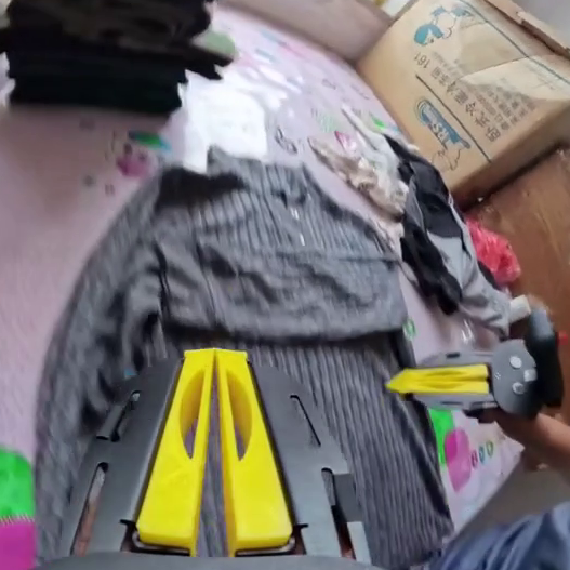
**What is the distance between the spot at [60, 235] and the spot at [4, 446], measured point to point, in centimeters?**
Roughly 24.5 centimeters.

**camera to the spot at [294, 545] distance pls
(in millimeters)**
Close to 53 millimeters.

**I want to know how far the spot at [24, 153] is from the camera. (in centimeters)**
Somewhere near 31.7 centimeters.

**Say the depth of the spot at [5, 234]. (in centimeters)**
Around 25.6 centimeters.

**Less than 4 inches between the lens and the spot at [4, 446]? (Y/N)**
N

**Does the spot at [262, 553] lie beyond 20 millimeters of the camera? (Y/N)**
Y

